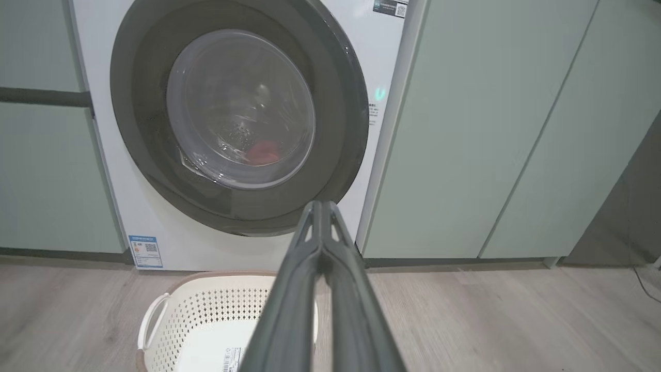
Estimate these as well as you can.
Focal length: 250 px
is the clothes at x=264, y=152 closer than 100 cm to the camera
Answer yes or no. Yes
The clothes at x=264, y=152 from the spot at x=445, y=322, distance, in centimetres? 70 cm
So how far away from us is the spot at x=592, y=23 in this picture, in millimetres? 563 mm
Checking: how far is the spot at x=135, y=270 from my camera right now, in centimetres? 75 cm
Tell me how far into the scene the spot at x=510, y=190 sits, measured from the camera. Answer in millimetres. 757 mm
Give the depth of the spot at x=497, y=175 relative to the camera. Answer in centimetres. 72 cm
